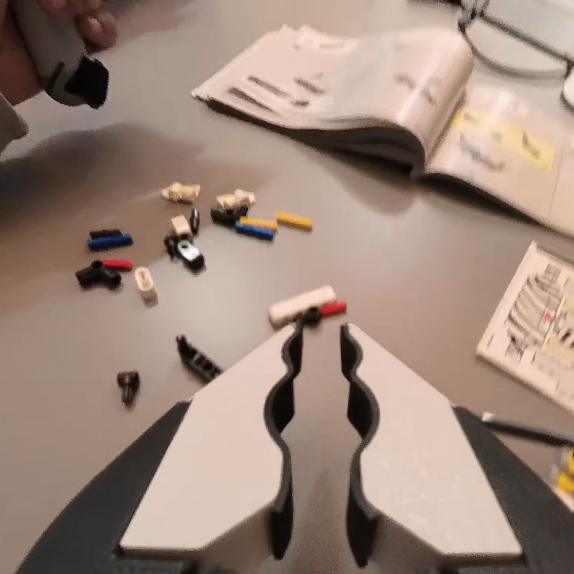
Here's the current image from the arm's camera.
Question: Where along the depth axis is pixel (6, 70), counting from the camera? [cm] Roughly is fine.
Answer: about 26 centimeters

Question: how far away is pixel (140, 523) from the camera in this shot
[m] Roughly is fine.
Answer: about 0.06 meters

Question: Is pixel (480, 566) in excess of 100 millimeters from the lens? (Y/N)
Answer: N

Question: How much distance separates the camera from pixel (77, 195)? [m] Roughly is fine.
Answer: about 0.28 meters

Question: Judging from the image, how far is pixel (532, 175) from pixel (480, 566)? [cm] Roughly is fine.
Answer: about 31 centimeters

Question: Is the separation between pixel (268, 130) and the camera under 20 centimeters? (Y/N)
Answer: N

